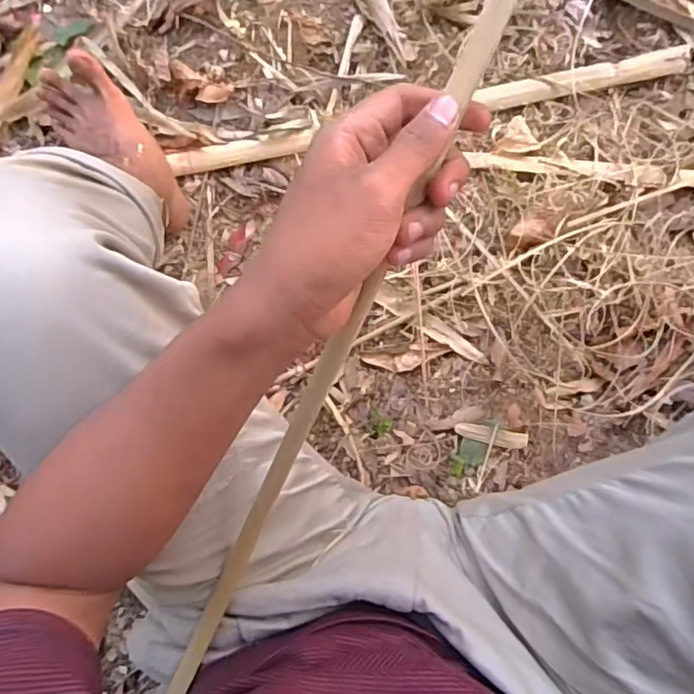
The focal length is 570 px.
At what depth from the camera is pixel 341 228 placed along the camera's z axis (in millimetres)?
237

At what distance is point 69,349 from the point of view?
0.989 ft

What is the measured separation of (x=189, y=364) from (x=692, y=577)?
0.306m

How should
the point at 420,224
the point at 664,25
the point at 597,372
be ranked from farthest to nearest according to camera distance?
the point at 664,25
the point at 597,372
the point at 420,224

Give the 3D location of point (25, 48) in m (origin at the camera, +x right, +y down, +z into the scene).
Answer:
(-0.414, -0.385, 0.729)

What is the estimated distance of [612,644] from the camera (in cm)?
36.7

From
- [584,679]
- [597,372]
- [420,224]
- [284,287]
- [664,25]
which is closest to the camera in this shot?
[284,287]

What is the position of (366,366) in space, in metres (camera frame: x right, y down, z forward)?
(0.023, 0.024, 0.691)

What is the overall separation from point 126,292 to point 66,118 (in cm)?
50.0

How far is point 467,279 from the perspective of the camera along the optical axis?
26.44 inches

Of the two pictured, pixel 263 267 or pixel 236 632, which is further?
pixel 236 632

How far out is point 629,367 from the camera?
0.667 metres

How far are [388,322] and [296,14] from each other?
417mm

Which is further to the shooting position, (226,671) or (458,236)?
(458,236)

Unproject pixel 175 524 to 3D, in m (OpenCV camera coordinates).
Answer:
(-0.097, 0.100, 0.319)

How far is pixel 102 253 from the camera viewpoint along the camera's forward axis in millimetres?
311

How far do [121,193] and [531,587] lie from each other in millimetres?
429

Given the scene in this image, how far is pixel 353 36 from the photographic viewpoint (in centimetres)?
72.4

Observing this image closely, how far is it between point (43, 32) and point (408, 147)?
734 millimetres

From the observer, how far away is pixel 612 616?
0.358 metres

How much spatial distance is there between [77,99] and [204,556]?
1.890 ft

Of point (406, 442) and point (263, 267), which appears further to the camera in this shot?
point (406, 442)

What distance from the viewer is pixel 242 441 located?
0.395 meters
